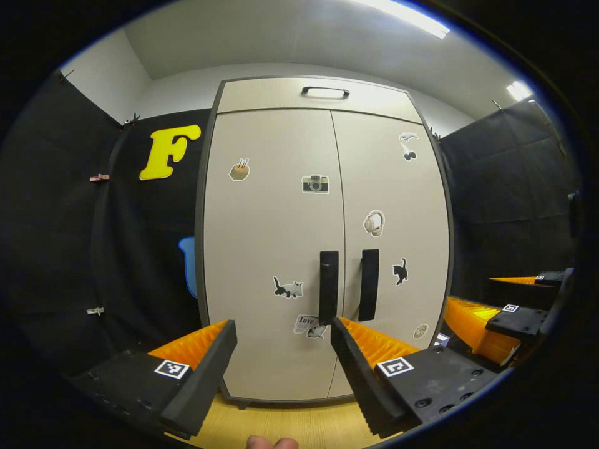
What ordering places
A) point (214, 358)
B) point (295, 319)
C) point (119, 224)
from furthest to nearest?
point (119, 224), point (295, 319), point (214, 358)

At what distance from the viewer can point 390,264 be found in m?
0.344

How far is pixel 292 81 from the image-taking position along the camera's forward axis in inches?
15.00

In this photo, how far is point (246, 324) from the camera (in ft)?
1.041

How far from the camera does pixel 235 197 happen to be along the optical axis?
1.110 ft

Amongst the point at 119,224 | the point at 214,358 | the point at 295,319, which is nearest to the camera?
the point at 214,358

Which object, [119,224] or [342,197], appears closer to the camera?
[342,197]

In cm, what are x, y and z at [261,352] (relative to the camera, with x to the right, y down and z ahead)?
(-6.9, 28.6, 31.4)

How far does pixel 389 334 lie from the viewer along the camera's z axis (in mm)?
329

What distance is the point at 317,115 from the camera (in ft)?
1.217

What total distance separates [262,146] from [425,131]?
16.34 inches

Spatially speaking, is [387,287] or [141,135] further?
[141,135]

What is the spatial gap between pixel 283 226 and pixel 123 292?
0.872 metres

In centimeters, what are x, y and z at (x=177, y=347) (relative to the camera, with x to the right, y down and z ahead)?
(-7.1, 8.4, 8.1)

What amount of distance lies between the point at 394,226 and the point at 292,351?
338 mm

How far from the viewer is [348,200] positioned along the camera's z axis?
0.352 m

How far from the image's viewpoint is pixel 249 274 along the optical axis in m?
0.327

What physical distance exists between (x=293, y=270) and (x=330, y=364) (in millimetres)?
259

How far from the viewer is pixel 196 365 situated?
6.8cm

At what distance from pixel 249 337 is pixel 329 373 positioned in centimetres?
20.9

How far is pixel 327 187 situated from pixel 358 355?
31.2cm

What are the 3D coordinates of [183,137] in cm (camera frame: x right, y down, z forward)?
(-52.4, -46.4, 72.5)

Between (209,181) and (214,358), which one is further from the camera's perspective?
(209,181)
